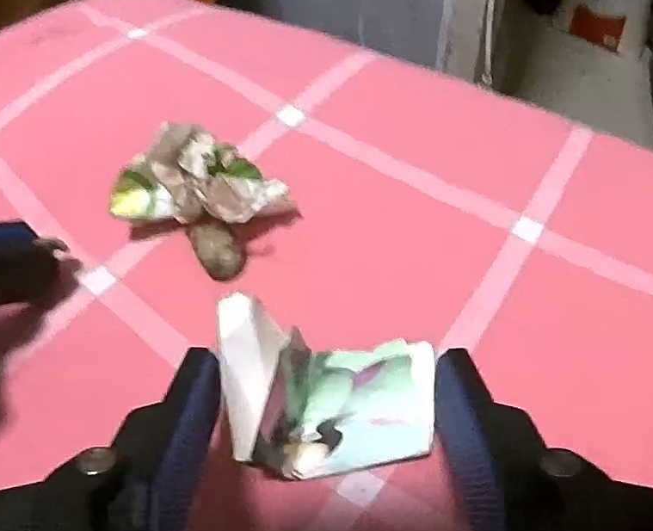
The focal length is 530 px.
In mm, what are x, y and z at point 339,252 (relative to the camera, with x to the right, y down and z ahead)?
(4, -4, 171)

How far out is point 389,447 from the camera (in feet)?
0.422

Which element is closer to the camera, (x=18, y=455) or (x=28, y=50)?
(x=18, y=455)

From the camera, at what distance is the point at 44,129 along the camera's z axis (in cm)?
20.2

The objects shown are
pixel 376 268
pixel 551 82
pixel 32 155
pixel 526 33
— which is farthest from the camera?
pixel 526 33

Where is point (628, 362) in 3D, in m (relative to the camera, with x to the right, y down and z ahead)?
(0.088, 0.030, 0.136)

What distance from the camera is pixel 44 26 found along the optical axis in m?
0.244

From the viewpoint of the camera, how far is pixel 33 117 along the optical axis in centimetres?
20.4

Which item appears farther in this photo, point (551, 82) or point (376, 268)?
point (551, 82)

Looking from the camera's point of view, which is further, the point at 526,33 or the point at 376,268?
the point at 526,33

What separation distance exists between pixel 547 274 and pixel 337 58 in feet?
0.467

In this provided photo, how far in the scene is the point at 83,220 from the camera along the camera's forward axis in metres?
0.179

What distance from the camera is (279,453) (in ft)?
0.414

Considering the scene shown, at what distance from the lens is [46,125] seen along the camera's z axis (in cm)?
20.3

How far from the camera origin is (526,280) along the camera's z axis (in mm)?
161

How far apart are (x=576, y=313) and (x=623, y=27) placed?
1.338 meters

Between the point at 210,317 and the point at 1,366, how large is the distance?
0.233 feet

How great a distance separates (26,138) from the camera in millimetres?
198

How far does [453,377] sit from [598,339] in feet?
0.213

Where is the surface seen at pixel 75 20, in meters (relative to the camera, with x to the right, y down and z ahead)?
(-0.143, -0.137, 0.253)

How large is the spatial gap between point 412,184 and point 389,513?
0.375 feet

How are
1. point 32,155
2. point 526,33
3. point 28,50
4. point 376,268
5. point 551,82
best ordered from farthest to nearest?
point 526,33
point 551,82
point 28,50
point 32,155
point 376,268

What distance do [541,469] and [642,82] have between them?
133.9 cm
